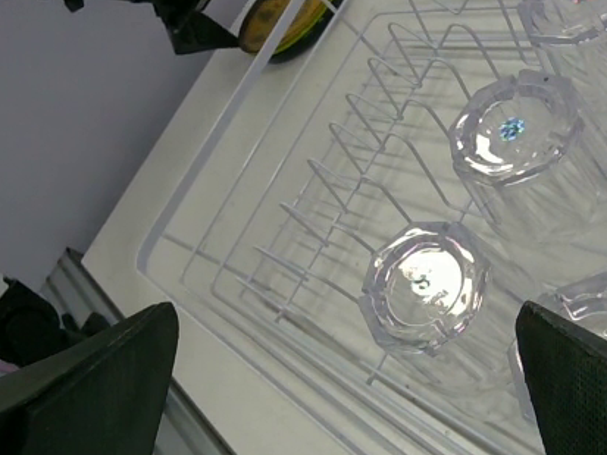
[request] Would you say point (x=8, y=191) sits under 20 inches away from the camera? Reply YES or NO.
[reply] NO
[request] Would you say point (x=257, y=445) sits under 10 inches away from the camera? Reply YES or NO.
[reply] NO
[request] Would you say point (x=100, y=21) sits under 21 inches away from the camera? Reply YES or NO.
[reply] NO
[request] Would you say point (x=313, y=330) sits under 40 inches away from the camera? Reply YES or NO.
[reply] YES
